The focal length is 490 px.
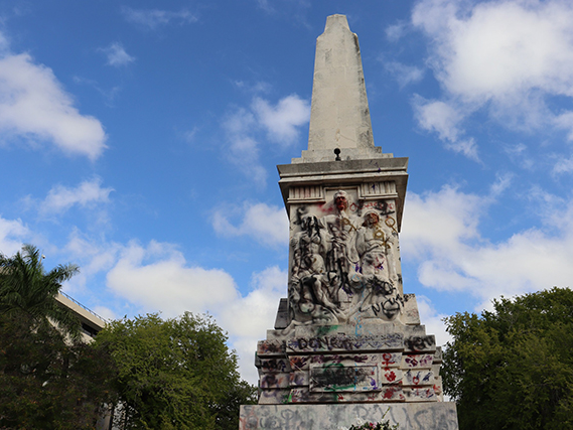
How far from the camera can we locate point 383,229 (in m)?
8.05

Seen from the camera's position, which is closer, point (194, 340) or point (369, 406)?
point (369, 406)

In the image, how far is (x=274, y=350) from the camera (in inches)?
285

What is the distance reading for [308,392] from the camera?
22.5 feet

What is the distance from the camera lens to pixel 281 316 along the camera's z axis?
7.86 metres

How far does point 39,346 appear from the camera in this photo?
17.2 meters

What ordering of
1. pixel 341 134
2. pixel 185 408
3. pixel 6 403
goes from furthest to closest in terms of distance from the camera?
pixel 185 408 > pixel 6 403 > pixel 341 134

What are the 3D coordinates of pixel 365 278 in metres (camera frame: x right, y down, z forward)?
(1.21, 0.98, 7.53)

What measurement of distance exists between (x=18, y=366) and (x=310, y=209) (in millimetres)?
13598

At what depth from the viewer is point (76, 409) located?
1674 centimetres

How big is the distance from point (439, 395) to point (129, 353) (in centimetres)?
1865

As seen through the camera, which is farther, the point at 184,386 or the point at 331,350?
the point at 184,386

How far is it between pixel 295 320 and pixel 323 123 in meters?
3.99

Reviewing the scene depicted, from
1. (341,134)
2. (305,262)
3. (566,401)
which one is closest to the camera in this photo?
(305,262)

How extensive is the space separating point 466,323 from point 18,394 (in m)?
20.1

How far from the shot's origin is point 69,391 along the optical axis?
16448 mm

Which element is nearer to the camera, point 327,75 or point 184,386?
point 327,75

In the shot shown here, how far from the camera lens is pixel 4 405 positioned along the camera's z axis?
48.8 feet

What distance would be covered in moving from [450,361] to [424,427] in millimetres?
19434

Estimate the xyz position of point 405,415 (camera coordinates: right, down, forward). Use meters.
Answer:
(1.56, 2.63, 6.42)

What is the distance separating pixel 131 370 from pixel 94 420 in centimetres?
510

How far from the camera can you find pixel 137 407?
23.7 metres

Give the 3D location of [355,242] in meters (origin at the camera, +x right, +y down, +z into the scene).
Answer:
(1.14, 0.44, 7.98)
